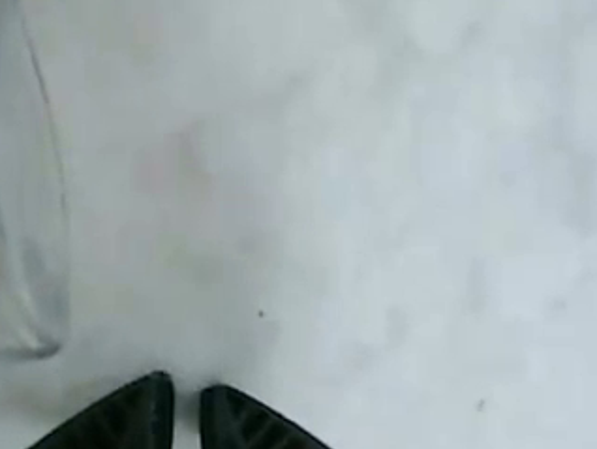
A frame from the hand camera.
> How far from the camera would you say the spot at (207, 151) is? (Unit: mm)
135 mm
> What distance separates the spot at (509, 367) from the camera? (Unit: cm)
15.3 cm
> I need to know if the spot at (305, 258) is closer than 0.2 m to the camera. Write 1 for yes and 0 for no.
1
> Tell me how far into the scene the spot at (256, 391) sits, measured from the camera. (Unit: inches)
5.7 in
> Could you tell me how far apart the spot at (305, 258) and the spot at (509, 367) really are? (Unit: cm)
4.3 cm
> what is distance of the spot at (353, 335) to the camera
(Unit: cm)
14.6 cm
